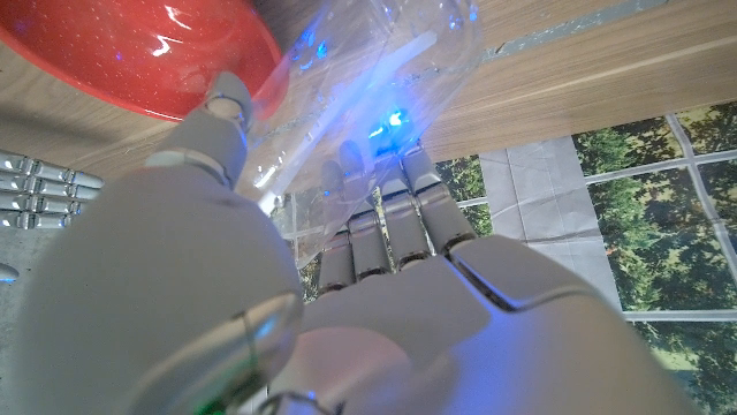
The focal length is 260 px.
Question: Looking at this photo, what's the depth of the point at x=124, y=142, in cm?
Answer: 38.8 centimeters

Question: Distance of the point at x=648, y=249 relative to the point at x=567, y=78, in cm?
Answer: 27.7 centimeters

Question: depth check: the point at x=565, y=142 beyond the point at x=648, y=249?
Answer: yes

